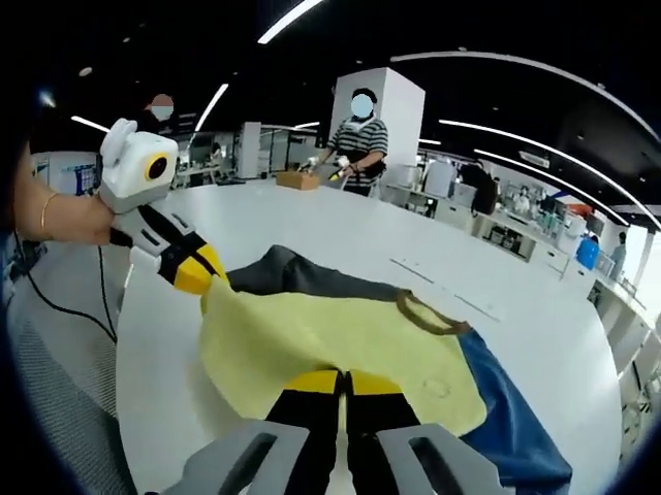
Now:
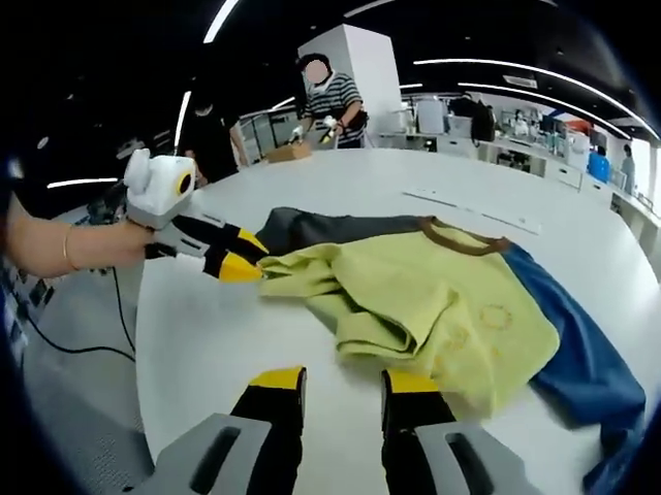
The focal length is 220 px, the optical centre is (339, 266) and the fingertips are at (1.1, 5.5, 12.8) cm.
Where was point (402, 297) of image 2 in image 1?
[359, 357]
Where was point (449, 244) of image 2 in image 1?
[415, 320]
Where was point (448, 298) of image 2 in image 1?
[400, 366]
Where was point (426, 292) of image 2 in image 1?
[382, 357]
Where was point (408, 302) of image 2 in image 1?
[363, 362]
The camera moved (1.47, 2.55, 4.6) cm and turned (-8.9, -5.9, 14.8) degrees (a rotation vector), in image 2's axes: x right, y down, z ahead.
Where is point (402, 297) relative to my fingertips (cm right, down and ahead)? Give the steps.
Same point in image 1: (359, 357)
Lens distortion: too large to triangulate
Depth by eye: about 17.7 cm
Right of the camera: about 5.3 cm
Down from the camera: about 2.6 cm
Offset = (right, down, depth) - fingertips = (5.3, 2.6, 17.7) - (1.1, 5.5, 12.8) = (4.2, -2.9, 4.9) cm
Between the fingers? no
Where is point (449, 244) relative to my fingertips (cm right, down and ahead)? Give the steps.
Same point in image 1: (415, 320)
Lens distortion: too large to triangulate
Depth by eye: about 26.2 cm
Right of the camera: about 14.6 cm
Down from the camera: about -2.9 cm
Offset = (right, down, depth) - fingertips = (14.6, -2.9, 26.2) - (1.1, 5.5, 12.8) = (13.5, -8.4, 13.4) cm
Between the fingers? no
